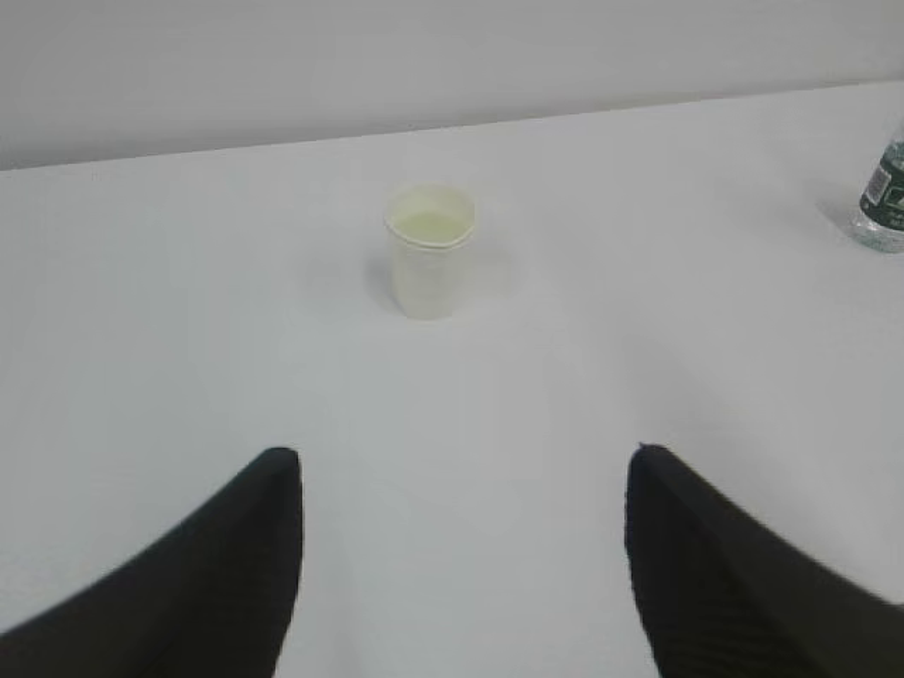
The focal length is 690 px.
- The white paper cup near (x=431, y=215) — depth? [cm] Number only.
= 51.2
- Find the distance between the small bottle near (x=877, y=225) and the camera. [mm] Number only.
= 595
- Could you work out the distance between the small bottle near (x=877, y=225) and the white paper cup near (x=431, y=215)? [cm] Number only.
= 38.5
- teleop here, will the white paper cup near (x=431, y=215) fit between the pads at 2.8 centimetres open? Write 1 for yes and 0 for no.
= 0
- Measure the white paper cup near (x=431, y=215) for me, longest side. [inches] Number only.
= 3.9
